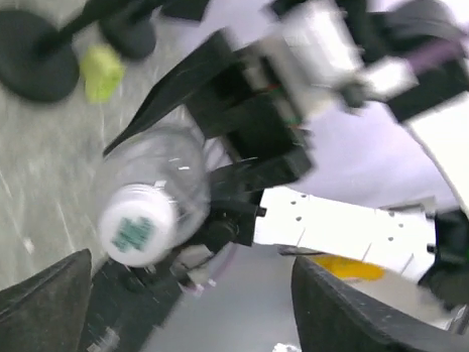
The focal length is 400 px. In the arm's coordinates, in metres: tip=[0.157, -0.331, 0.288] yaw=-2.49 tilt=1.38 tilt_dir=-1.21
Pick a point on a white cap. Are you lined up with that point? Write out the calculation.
White cap: pixel (138, 220)
Where the gripper would land if lowered vertically: (139, 269)
Gap right in the picture ≈ -0.011 m
Gap up in the picture ≈ 0.017 m
Picture right, in the arm's axes = (cos(yaw), sin(yaw)) = (cos(-2.49), sin(-2.49)) = (-0.795, -0.606)
Picture up, in the arm's axes = (-sin(yaw), cos(yaw)) = (0.606, -0.795)
Move = gap right × picture right + gap up × picture up = -0.011 × (-0.795, -0.606) + 0.017 × (0.606, -0.795) = (0.019, -0.007) m
Target = tip + move = (0.157, -0.331) + (0.019, -0.007) = (0.176, -0.338) m
Length of the move = √(0.019² + (-0.007)²) = 0.02025 m
Lined up (within 0.02 m)? 0.02025 ≥ 0.02, so no
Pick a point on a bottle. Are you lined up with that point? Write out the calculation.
Bottle: pixel (151, 183)
Where the gripper would land if lowered vertically: (139, 269)
Gap right in the picture ≈ 0.005 m
Gap up in the picture ≈ 0.041 m
Picture right, in the arm's axes = (cos(yaw), sin(yaw)) = (cos(-2.49), sin(-2.49)) = (-0.795, -0.606)
Picture up, in the arm's axes = (-sin(yaw), cos(yaw)) = (0.606, -0.795)
Move = gap right × picture right + gap up × picture up = 0.005 × (-0.795, -0.606) + 0.041 × (0.606, -0.795) = (0.021, -0.036) m
Target = tip + move = (0.157, -0.331) + (0.021, -0.036) = (0.178, -0.367) m
Length of the move = √(0.021² + (-0.036)²) = 0.042 m
Lined up (within 0.02 m)? 0.042 ≥ 0.02, so no
